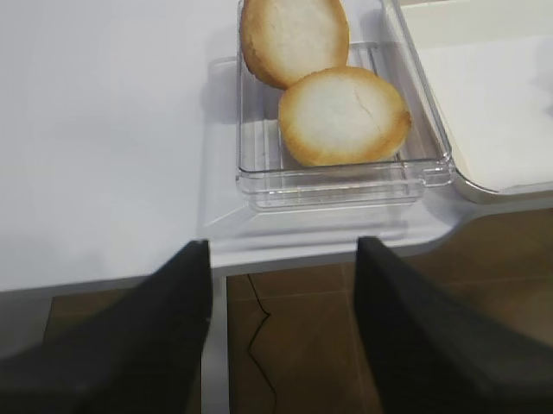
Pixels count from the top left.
So how much further back is the surface at (174, 33) than the surface at (52, 348), then in m? Digits only.
0.369
How distant is the surface at (415, 73) from the surface at (52, 348) in m? Digits only.
0.317
Taking the surface at (387, 183) as the closer one, how much farther is the surface at (415, 73) in m? Digits only.
0.058
